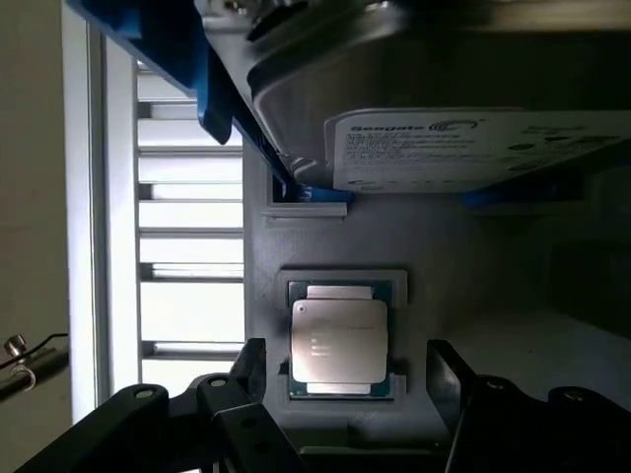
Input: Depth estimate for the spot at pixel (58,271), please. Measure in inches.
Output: Its depth is about 42.2 in.
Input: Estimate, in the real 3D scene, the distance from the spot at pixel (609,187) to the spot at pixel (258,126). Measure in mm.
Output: Estimated: 173 mm.
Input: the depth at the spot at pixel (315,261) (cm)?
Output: Looks like 18.2 cm.
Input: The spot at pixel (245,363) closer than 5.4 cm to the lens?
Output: no
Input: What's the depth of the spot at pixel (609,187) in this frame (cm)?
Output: I'd say 17.5 cm.
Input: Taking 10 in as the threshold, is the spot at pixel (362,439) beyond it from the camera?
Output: no
